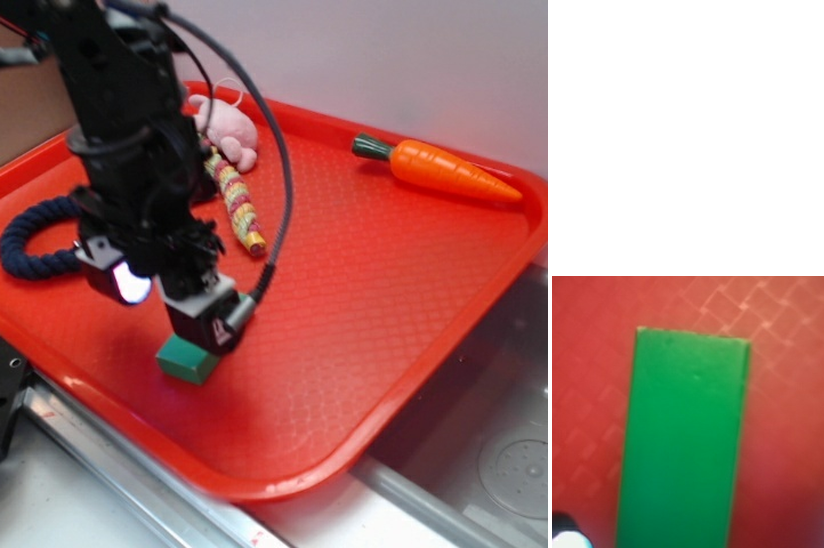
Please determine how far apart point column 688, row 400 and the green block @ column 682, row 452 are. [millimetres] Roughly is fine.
13 mm
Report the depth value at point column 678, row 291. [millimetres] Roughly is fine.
96 mm
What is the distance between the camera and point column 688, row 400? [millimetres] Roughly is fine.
83 mm
